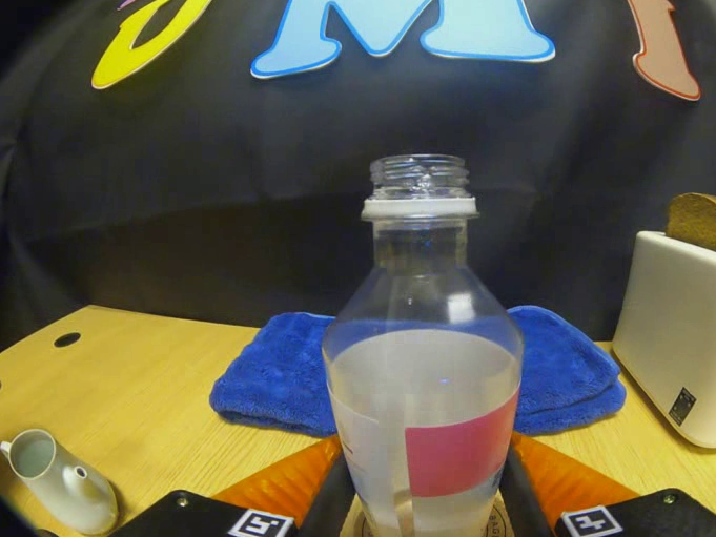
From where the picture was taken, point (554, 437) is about 7 in away.
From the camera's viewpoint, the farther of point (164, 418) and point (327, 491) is point (164, 418).
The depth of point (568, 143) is 11 in.
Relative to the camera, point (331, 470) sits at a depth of 4 in.
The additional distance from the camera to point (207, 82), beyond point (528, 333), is 2 in.
